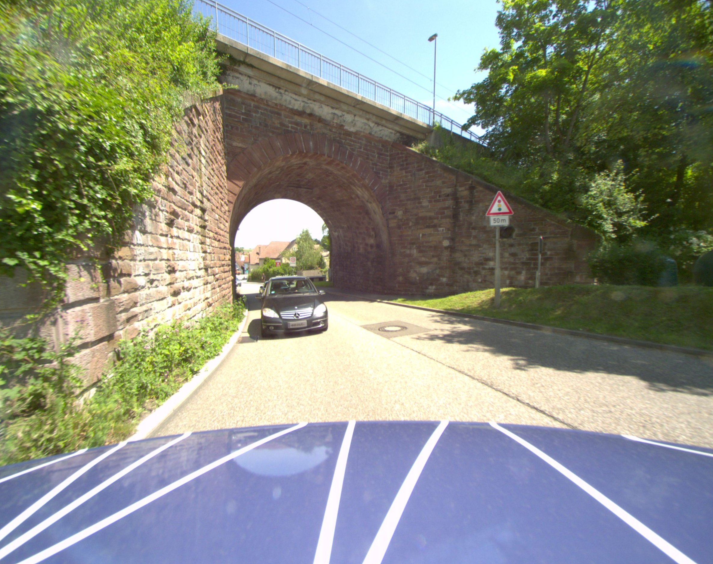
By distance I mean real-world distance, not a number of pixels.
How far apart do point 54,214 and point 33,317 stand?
2.75 ft

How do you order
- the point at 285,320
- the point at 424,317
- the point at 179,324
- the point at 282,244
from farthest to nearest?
the point at 282,244
the point at 424,317
the point at 285,320
the point at 179,324

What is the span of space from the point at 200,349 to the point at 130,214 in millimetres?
3025

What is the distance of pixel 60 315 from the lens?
2.34 m

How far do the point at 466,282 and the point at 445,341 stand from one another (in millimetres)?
7310

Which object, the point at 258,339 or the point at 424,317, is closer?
the point at 258,339

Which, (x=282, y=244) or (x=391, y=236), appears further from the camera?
(x=282, y=244)

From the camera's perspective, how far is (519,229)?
466 inches

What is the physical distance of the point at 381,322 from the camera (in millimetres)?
9283

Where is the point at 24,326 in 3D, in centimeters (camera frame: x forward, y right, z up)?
(211, -261, -35)

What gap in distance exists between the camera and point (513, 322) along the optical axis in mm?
7767

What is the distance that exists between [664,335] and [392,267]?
10.7 metres

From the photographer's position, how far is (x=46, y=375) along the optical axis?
2224mm

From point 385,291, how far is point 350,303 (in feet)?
7.79

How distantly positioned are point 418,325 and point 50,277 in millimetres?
7814

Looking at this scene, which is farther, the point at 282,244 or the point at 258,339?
the point at 282,244

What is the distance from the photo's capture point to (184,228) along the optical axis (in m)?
5.64

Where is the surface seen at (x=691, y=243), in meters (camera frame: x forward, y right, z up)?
(10.16, 12.18, 1.40)

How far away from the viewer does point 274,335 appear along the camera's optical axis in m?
6.74

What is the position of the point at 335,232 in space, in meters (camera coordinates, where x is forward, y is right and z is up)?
(22.39, -1.74, 4.05)

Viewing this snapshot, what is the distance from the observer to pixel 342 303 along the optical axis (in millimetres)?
14950

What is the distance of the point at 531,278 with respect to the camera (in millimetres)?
11686

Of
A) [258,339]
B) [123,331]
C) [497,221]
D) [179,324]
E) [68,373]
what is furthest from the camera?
[497,221]
